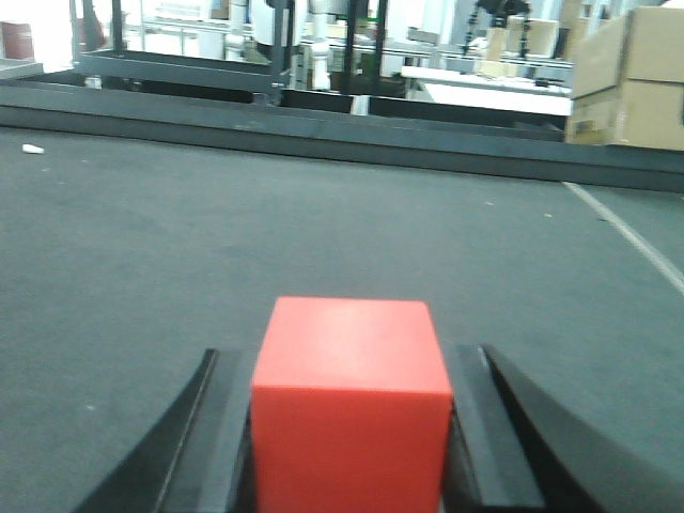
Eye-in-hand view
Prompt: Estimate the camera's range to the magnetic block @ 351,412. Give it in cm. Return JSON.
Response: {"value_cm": 9.4}

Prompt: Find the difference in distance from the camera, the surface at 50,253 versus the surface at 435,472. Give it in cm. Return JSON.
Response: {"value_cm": 51.3}

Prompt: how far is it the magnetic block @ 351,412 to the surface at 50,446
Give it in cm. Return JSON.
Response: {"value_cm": 35.3}

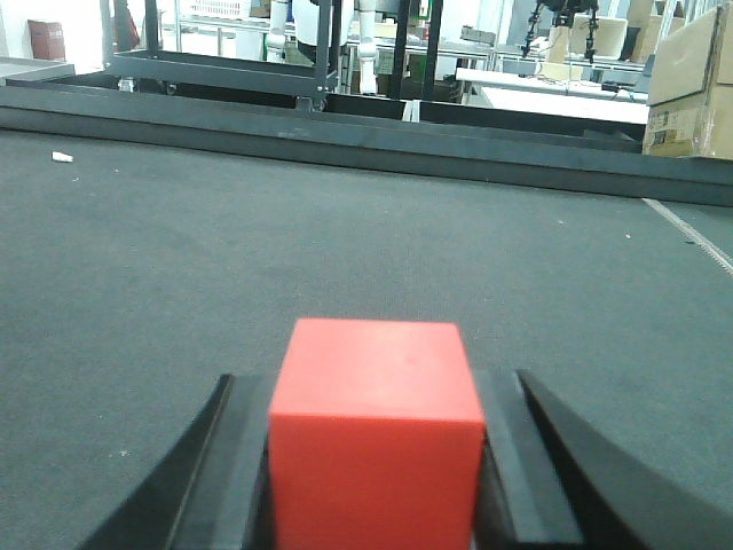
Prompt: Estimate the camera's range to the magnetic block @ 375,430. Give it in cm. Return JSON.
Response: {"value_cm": 8.8}

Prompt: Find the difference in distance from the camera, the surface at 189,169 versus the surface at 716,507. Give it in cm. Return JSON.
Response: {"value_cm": 55.8}

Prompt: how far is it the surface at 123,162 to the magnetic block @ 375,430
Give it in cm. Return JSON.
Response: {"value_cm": 95.8}

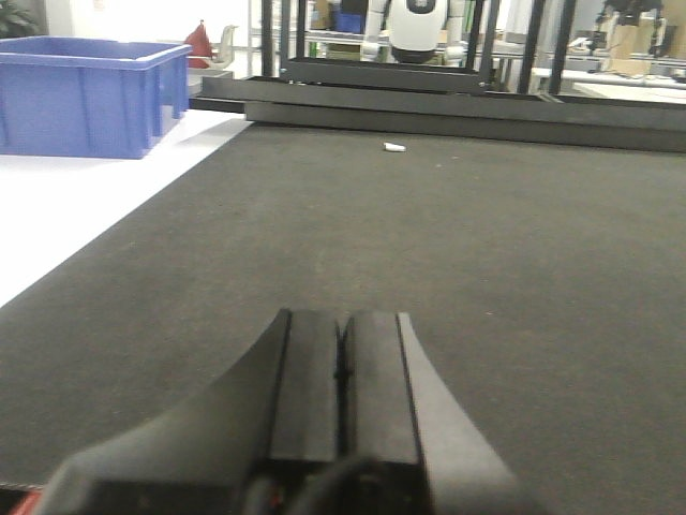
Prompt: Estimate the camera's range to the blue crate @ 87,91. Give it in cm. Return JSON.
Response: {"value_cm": 84.7}

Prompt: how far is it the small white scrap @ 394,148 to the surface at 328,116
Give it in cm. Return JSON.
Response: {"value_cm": 19.8}

